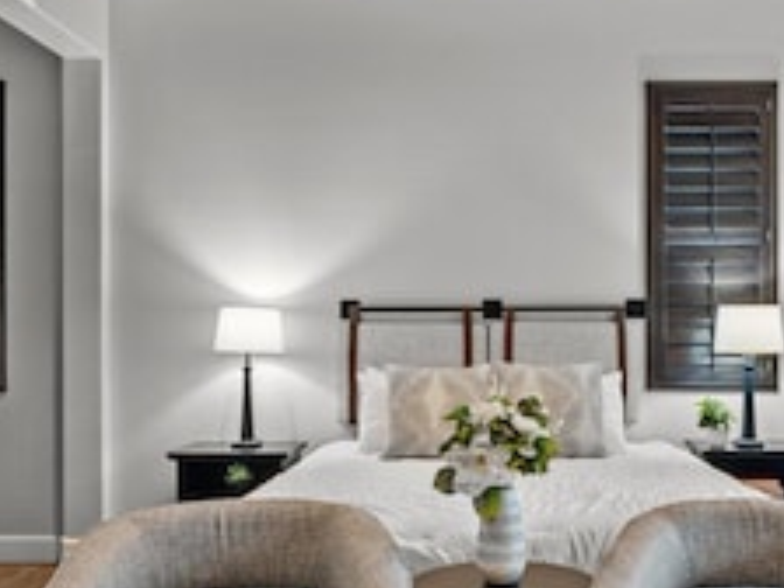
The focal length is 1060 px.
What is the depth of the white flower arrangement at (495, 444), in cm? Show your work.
Opposite edges: (439, 446), (558, 446)
True size ≈ 28.8 cm
Apparent size = 558 - 439 = 119 px
Distance = focal length × true size / apparent size = 1060 × 28.8 / 119 = 256.5 cm
